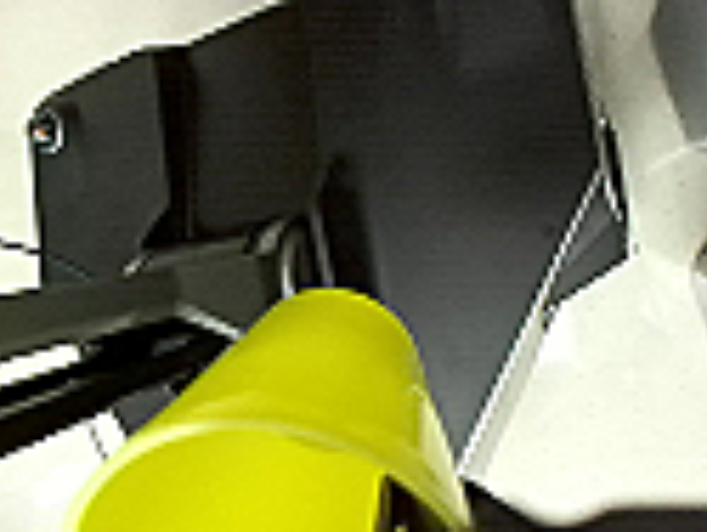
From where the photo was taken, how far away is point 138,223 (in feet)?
1.898

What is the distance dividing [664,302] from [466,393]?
14.67 inches

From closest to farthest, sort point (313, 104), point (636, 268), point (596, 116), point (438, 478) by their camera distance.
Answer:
point (438, 478)
point (596, 116)
point (313, 104)
point (636, 268)

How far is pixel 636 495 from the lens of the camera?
2.225 ft

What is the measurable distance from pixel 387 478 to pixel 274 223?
347 millimetres

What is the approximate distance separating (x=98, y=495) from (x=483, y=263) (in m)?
0.356

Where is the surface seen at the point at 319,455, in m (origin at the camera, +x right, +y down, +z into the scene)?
(-0.010, 0.054, 0.145)

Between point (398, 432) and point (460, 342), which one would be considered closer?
point (398, 432)

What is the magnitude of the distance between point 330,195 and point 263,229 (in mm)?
76

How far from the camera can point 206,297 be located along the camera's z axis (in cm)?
34.1

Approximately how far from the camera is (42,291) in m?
0.255

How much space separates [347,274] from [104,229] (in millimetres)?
327

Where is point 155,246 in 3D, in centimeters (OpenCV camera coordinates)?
(-20.8, -2.1, 53.9)

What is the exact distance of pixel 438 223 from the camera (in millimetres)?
433

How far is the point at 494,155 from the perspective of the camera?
41.7 centimetres

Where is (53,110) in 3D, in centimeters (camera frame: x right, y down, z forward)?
(-36.5, -19.0, 62.3)

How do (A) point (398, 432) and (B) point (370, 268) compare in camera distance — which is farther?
(B) point (370, 268)

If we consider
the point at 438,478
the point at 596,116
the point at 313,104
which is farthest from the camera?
the point at 313,104

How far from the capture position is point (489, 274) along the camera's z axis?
41.8cm

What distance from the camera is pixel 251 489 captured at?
0.449ft

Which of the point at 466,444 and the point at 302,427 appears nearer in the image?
the point at 302,427

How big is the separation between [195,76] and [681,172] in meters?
0.592

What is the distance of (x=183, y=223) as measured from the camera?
1.860 ft
